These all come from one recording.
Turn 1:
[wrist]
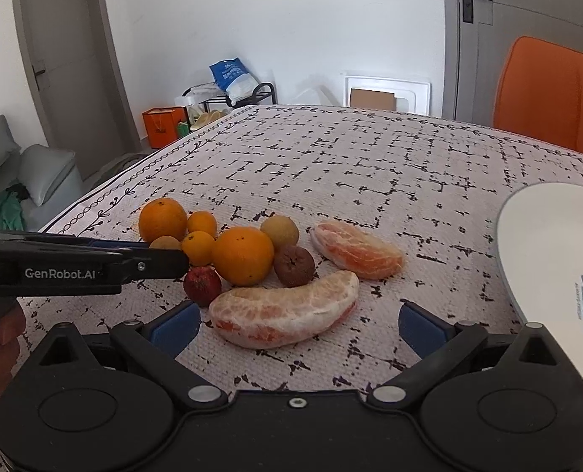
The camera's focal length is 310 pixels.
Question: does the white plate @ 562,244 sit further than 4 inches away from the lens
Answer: yes

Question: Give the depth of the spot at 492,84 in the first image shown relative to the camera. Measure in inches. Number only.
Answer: 45.3

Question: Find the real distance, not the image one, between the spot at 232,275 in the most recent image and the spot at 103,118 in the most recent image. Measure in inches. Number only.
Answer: 105.0

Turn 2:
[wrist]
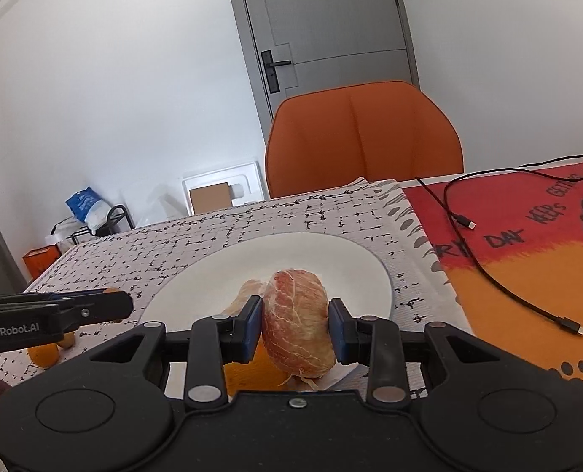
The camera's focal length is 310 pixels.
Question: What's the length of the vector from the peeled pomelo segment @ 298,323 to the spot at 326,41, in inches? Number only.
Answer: 64.1

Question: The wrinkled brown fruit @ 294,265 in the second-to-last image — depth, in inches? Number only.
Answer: 7.2

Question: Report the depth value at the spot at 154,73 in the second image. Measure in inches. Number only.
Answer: 58.5

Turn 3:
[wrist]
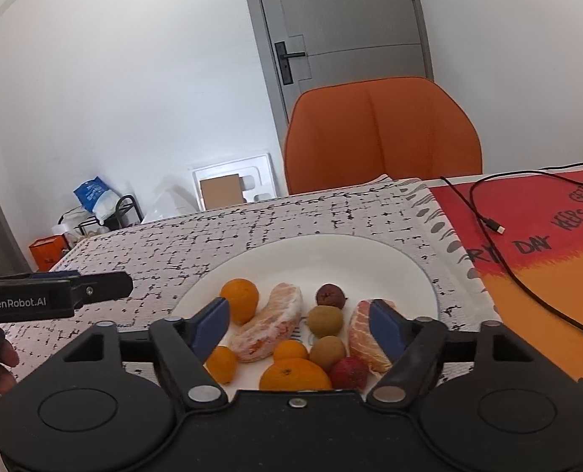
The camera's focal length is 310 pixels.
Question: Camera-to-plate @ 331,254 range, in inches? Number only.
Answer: 11.3

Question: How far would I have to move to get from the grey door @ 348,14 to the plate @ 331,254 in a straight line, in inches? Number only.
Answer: 59.8

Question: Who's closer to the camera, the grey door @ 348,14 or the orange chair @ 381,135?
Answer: orange chair

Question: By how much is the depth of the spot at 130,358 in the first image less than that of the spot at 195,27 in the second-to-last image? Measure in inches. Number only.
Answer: 51.0

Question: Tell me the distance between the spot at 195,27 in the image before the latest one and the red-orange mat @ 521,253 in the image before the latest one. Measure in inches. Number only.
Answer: 69.2

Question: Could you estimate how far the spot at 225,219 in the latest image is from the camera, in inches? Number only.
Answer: 19.0

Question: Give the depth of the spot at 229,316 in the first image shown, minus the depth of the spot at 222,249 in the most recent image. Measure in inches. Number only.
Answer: -9.3

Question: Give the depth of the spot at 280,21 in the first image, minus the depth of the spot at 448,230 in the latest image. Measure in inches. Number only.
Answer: 47.3

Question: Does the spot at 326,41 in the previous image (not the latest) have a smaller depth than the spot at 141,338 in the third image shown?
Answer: no

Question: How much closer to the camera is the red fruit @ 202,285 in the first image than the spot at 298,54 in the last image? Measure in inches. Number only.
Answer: 47.8

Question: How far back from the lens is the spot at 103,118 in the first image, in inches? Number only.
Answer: 84.2

